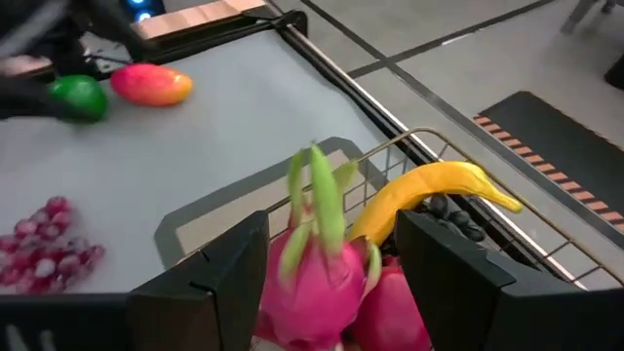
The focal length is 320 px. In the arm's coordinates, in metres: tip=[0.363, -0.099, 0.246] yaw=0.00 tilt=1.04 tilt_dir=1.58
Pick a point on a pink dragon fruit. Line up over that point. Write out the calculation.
Pink dragon fruit: at (317, 284)
Spot straight below the gripper: (325, 330)
Error right in the picture ≈ -0.006 m
Error up in the picture ≈ 0.023 m
Picture right, in the arm's axes = (cos(yaw), sin(yaw)) = (cos(0.00), sin(0.00)) = (1.000, 0.000)
Picture up, in the arm's axes = (-sin(yaw), cos(yaw)) = (0.000, 1.000)
Move = error right × picture right + error up × picture up = -0.006 × (1.000, 0.000) + 0.023 × (0.000, 1.000) = (-0.006, 0.023) m
Target = tip + move = (0.363, -0.099) + (-0.006, 0.023) = (0.357, -0.076) m
Distance to move = √((-0.006)² + 0.023²) = 0.024 m
Already lined up (within 0.02 m)? 0.024 ≥ 0.02, so no
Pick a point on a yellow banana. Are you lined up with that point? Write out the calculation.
Yellow banana: at (429, 190)
Spot straight below the gripper: (325, 330)
Error right in the picture ≈ 0.099 m
Error up in the picture ≈ 0.119 m
Picture right, in the arm's axes = (cos(yaw), sin(yaw)) = (cos(0.00), sin(0.00)) = (1.000, 0.000)
Picture up, in the arm's axes = (-sin(yaw), cos(yaw)) = (0.000, 1.000)
Move = error right × picture right + error up × picture up = 0.099 × (1.000, 0.000) + 0.119 × (0.000, 1.000) = (0.099, 0.119) m
Target = tip + move = (0.363, -0.099) + (0.099, 0.119) = (0.462, 0.020) m
Distance to move = √(0.099² + 0.119²) = 0.155 m
Lined up (within 0.02 m)? 0.155 ≥ 0.02, so no
